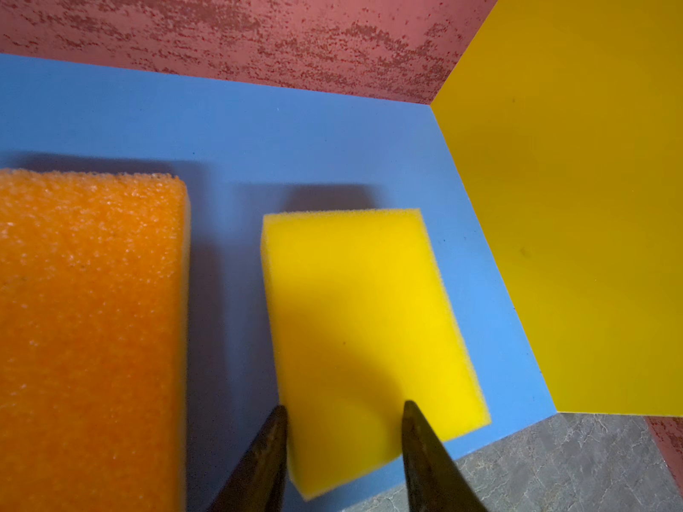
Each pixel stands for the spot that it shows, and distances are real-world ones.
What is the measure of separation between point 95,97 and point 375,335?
163 mm

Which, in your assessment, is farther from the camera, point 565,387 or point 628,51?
point 565,387

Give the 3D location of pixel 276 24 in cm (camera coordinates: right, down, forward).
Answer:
(-5.2, -17.4, 23.1)

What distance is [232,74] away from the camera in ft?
0.854

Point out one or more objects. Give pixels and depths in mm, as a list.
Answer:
- yellow sponge [360, 319]: 102 mm
- blue board [115, 124]: 134 mm

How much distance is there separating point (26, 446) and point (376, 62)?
318 millimetres

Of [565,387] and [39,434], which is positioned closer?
[39,434]

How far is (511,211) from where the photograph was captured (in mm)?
162

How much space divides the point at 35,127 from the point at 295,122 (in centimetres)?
11.4

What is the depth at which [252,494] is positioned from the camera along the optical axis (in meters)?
0.062

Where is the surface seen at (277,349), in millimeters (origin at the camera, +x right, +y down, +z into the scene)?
(-21, 29, 96)

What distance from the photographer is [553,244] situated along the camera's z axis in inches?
5.60

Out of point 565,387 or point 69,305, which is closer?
point 69,305

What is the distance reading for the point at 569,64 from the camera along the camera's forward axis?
12.9cm

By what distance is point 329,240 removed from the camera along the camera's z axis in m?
0.111

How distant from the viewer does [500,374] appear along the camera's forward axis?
0.477 feet

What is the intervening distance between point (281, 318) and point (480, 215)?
0.479ft

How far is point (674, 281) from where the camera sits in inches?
4.08
